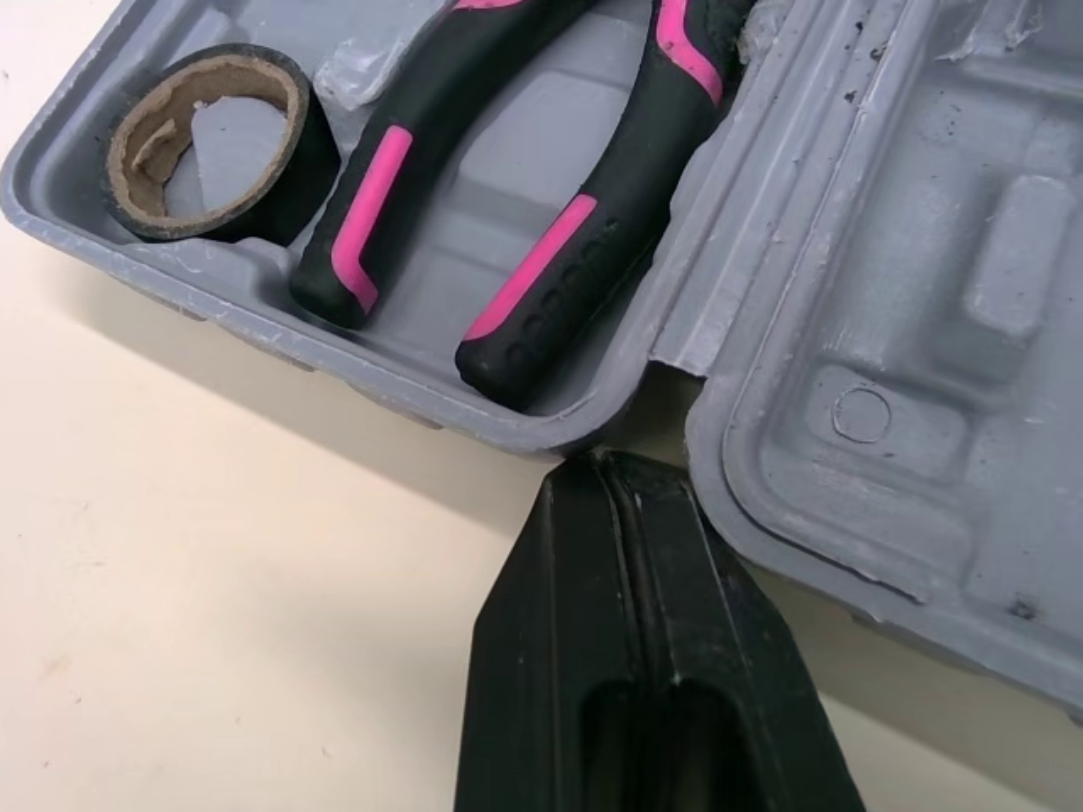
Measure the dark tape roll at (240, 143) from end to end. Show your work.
Actual size ≈ 4.2 cm
Endpoints: (109, 140), (336, 146)
Apparent size = √((336 − 109)² + (146 − 140)²) = 227 px
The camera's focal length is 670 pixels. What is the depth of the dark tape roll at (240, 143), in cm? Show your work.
Depth = focal length × actual size / apparent size = 670 × 4.2 / 227 = 12.4 cm
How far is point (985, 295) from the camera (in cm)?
9.2
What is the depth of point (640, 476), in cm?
8.3
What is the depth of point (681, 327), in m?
0.081
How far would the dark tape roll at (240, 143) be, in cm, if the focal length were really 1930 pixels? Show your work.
Depth = focal length × actual size / apparent size = 1930 × 4.2 / 227 = 35.7 cm
